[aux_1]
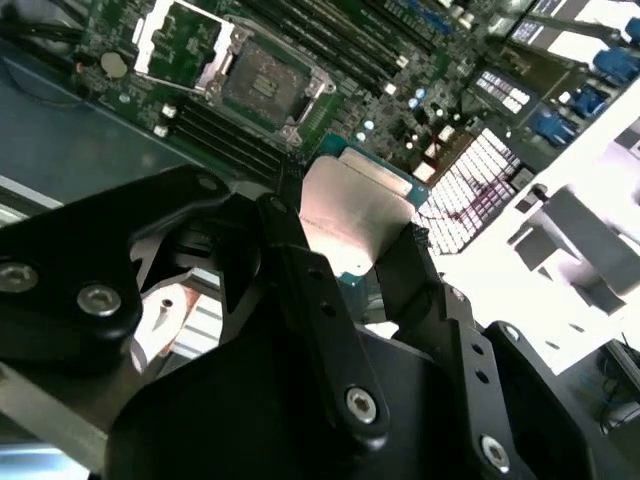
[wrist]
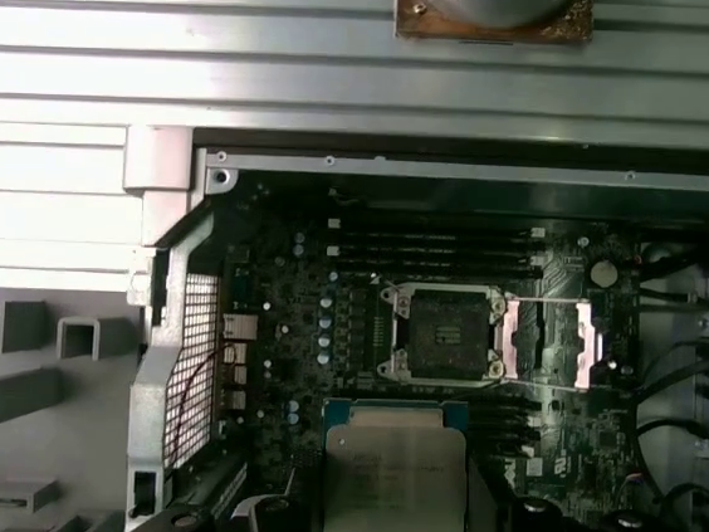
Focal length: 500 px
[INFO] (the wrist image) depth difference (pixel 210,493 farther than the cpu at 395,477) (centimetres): 13
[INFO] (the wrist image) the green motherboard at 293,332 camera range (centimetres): 37
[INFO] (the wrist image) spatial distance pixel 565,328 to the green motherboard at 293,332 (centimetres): 20
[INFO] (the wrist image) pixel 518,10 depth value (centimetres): 37
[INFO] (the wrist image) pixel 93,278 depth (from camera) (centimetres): 40
